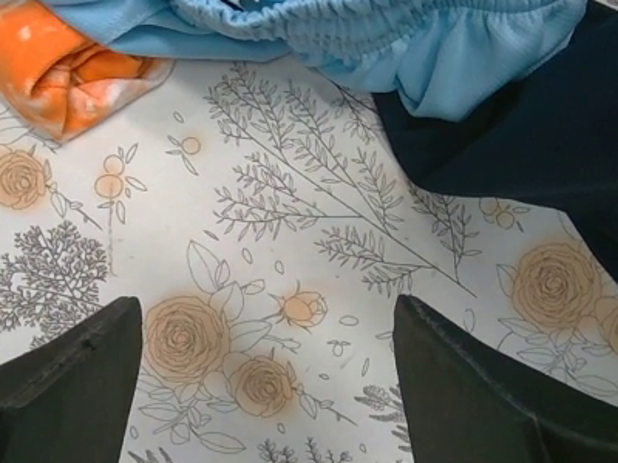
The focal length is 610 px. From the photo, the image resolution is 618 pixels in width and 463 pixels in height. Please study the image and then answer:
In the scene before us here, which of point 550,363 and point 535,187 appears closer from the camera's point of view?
point 535,187

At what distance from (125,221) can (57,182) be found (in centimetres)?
3.6

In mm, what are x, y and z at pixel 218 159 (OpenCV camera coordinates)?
(-42, -33, 279)

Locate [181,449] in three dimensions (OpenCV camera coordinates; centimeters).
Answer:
(-5.7, 9.7, 26.6)

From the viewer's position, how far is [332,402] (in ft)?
0.896

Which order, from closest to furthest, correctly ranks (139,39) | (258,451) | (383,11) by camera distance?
1. (383,11)
2. (139,39)
3. (258,451)

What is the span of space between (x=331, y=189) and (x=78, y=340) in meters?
0.185

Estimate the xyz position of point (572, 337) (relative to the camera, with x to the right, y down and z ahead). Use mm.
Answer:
(120, 48, 284)

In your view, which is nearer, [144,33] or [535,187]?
[535,187]

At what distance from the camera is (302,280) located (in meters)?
0.277

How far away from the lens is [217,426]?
10.56 inches

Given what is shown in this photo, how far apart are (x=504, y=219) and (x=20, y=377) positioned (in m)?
0.240

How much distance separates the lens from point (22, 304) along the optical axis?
0.266 metres

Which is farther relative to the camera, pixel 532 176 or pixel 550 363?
pixel 550 363

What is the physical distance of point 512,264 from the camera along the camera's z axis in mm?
285

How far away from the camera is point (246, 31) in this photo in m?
0.214

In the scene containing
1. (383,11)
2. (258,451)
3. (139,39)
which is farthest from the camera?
(258,451)

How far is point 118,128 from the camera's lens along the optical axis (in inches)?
10.90

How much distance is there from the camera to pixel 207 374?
0.270 metres

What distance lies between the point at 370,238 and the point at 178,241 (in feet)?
0.288

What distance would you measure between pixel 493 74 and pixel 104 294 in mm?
190

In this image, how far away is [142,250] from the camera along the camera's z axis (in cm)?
27.3

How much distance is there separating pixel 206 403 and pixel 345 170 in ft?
0.404
